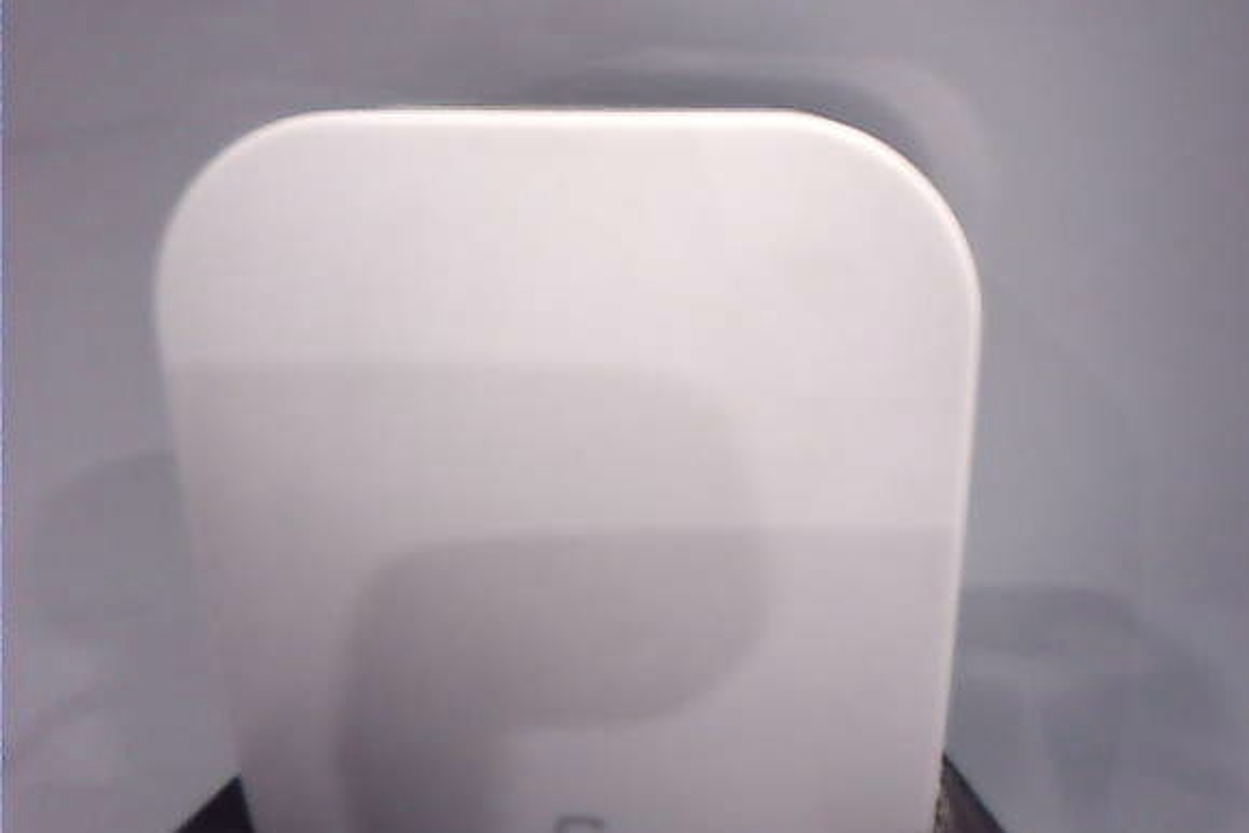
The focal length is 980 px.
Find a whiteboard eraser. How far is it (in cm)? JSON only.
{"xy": [572, 529], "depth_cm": 7.7}
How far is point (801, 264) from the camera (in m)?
0.073
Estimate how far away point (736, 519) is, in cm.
7.8
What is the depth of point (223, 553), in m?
0.077
